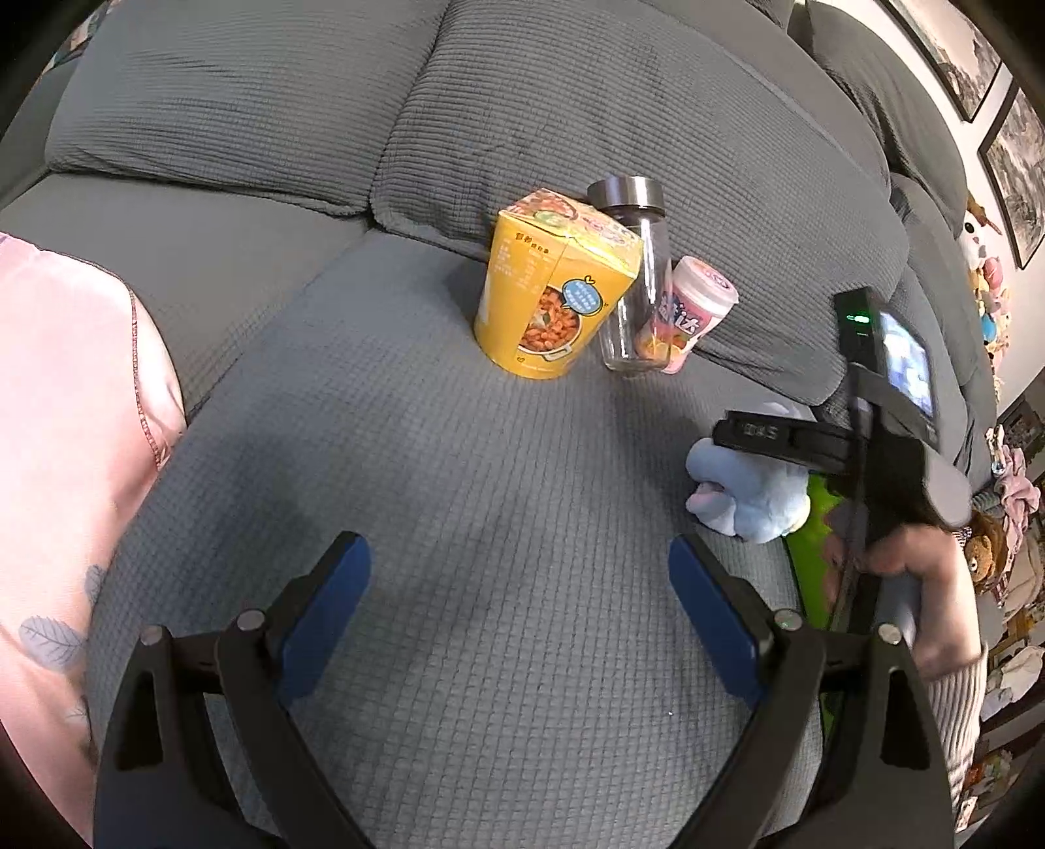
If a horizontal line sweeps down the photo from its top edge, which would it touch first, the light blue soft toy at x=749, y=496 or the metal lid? the metal lid
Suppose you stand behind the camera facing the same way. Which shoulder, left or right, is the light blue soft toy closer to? right
